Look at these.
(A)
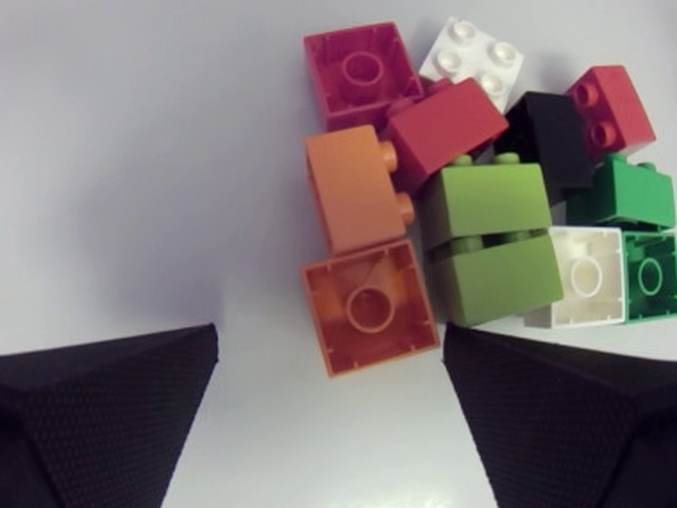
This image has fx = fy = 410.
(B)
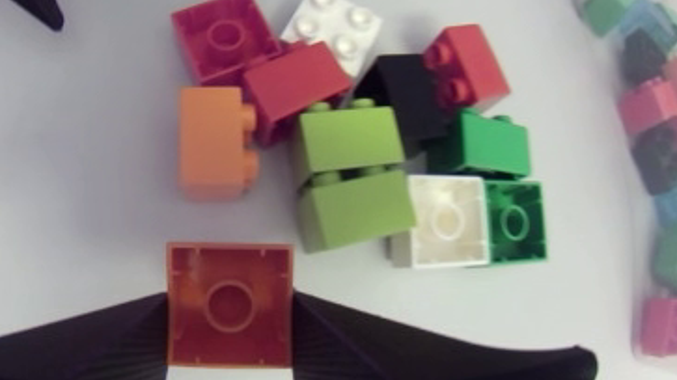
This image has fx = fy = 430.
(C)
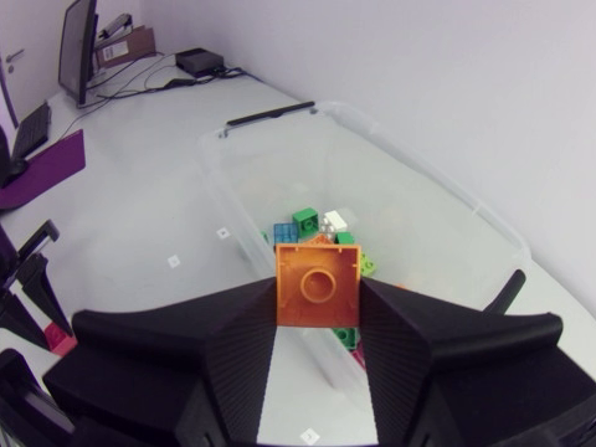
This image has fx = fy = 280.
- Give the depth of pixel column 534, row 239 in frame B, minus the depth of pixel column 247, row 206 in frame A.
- 2.4 centimeters
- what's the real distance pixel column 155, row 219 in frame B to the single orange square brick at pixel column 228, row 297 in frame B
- 6.0 centimeters
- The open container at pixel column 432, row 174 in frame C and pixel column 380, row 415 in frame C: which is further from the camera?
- the open container at pixel column 432, row 174 in frame C
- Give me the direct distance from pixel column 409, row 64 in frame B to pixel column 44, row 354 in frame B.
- 13.8 centimeters
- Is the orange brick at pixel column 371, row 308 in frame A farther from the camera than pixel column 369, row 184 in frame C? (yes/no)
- no
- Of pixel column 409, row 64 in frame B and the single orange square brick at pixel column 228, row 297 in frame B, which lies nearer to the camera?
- the single orange square brick at pixel column 228, row 297 in frame B
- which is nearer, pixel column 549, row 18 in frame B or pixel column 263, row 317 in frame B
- pixel column 263, row 317 in frame B
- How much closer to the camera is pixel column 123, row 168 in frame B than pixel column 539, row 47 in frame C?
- 9.0 centimeters
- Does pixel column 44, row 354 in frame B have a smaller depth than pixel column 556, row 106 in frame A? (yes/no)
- yes
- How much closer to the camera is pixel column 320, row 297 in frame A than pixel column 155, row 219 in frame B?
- 2.9 centimeters
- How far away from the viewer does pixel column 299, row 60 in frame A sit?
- 14.1 centimeters
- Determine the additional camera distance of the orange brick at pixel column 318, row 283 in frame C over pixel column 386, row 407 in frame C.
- 4.2 centimeters
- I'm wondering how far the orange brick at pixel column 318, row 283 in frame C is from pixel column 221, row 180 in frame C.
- 14.2 centimeters
